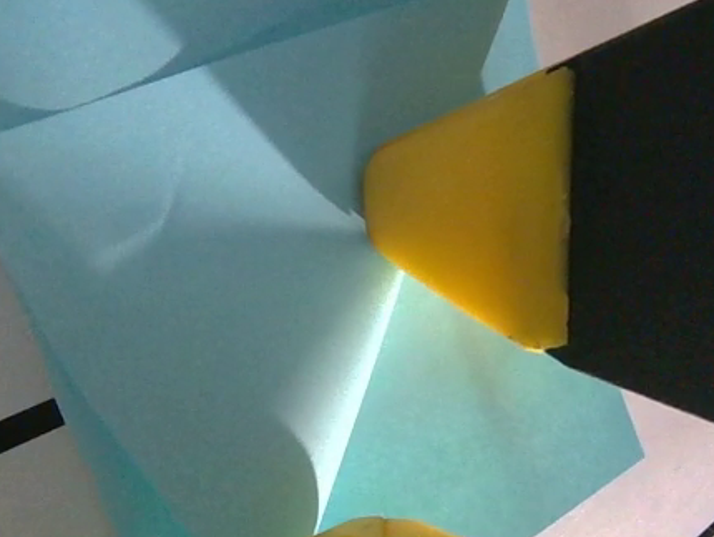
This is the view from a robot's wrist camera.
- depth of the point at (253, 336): 10 cm
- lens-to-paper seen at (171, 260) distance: 9 cm
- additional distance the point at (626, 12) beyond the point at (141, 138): 5 cm
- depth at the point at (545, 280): 8 cm
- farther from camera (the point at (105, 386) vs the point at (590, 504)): The point at (590, 504)
